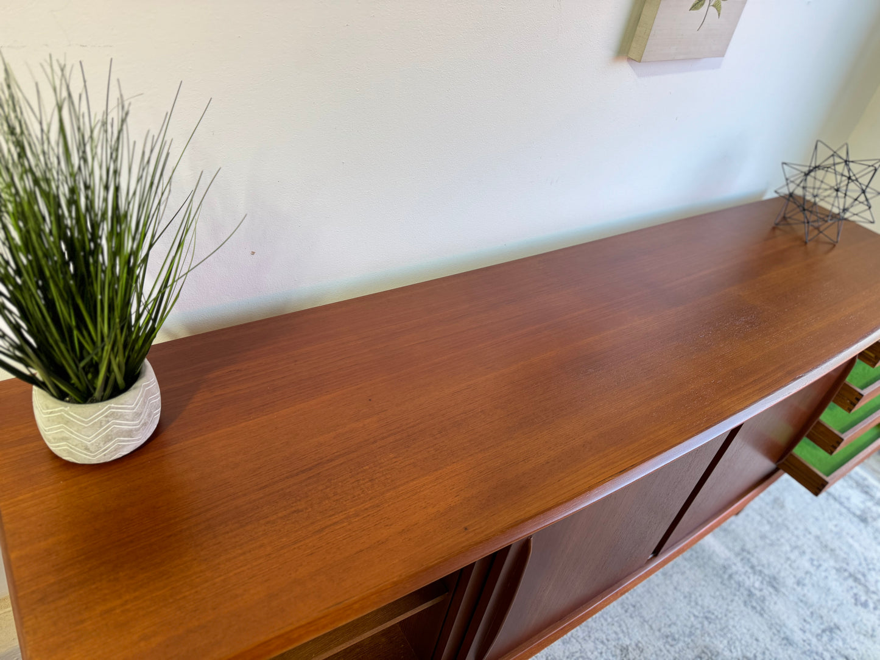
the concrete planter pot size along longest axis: 125 millimeters
